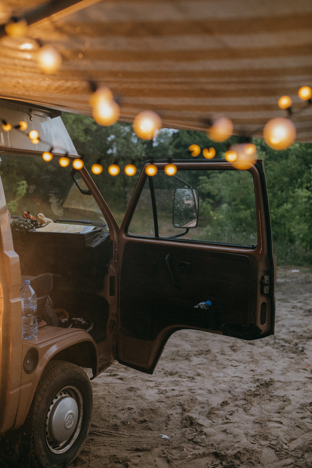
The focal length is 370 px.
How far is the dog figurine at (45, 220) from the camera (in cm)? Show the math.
Endpoints: (40, 213), (46, 225)
Actual size: about 14.9 cm
Size in pixels = sqrt((46 - 40)^2 + (225 - 213)^2) = 13 px
Distance from the camera = focal length * actual size / size in pixels = 370 * 14.9 / 13 = 424.1 cm
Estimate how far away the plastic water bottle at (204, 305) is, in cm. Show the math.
Endpoints: (194, 307), (211, 303)
Actual size: about 14.8 cm
Size in pixels = sqrt((211 - 194)^2 + (307 - 303)^2) = 17 px
Distance from the camera = focal length * actual size / size in pixels = 370 * 14.8 / 17 = 322.1 cm
